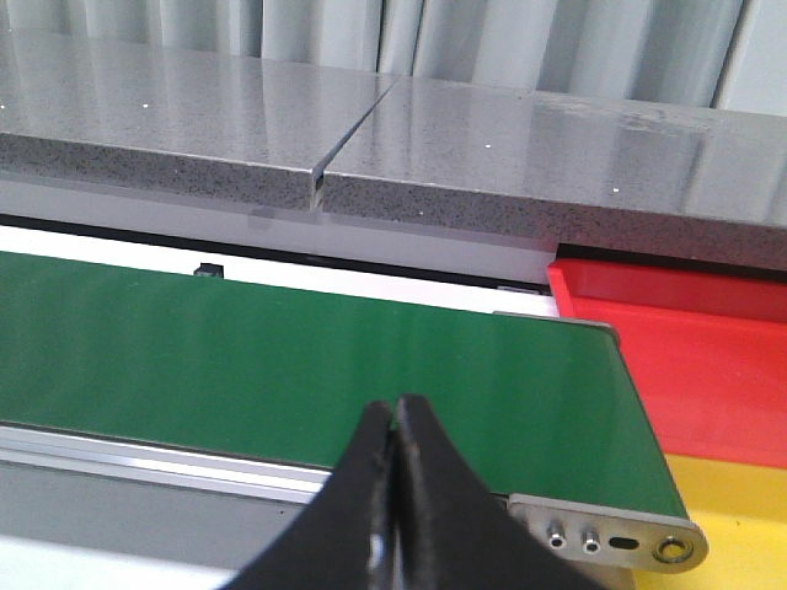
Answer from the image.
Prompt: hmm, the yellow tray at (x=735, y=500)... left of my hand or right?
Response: right

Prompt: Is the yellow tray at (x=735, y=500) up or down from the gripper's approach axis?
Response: down

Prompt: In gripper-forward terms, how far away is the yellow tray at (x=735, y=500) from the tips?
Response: 7.0in

